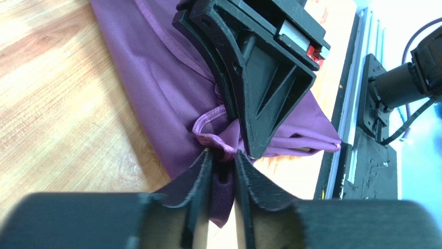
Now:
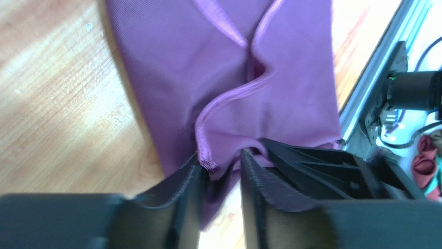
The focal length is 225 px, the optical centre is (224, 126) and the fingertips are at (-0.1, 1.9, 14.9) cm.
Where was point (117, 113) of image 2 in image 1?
[94, 119]
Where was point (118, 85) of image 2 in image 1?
[95, 95]
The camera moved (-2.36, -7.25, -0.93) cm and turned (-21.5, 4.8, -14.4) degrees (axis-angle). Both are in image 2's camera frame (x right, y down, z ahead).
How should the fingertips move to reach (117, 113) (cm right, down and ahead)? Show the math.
Same point in image 1: (94, 119)
Lens distortion: small
Without the rotation = (94, 119) rotated by (21.5, -4.8, 14.4) degrees = (68, -16)
Parallax in y = -16 − 113 = -129 px
Pixels from centre = -16 − 126 = -142 px
Depth = (focal length × move down − pixels from centre × move ahead) / parallax = (225 × (-7.25) − (-142) × (-0.93)) / (-129) = (-1631.25 − 132.06) / (-129) = -1763.31 / (-129) = 13.7 cm
Right of the camera = (x − centre x) × depth / focal length = (117 − 224) × 13.7 / 225 = -6.5 cm
Down from the camera = (y − centre y) × depth / focal length = (113 − 126) × 13.7 / 225 = -0.8 cm
From the fingertips = (right, down, depth) − fingertips = (-6.5, -0.8, 13.7) − (-0.1, 1.9, 14.9) = (-6.4, -2.7, -1.2) cm
Is that point where the fingertips would close? no
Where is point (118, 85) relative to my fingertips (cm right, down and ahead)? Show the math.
Same point in image 1: (95, 95)
Lens distortion: small
Without the rotation = (95, 95) rotated by (21.5, -4.8, 14.4) degrees = (70, -49)
Parallax in y = -49 − 85 = -134 px
Pixels from centre = -49 − 126 = -175 px
Depth = (focal length × move down − pixels from centre × move ahead) / parallax = (225 × (-7.25) − (-175) × (-0.93)) / (-134) = (-1631.25 − 162.75) / (-134) = -1794 / (-134) = 13.4 cm
Right of the camera = (x − centre x) × depth / focal length = (118 − 224) × 13.4 / 225 = -6.3 cm
Down from the camera = (y − centre y) × depth / focal length = (85 − 126) × 13.4 / 225 = -2.4 cm
From the fingertips = (right, down, depth) − fingertips = (-6.3, -2.4, 13.4) − (-0.1, 1.9, 14.9) = (-6.2, -4.3, -1.5) cm
Is that point where the fingertips would close? no
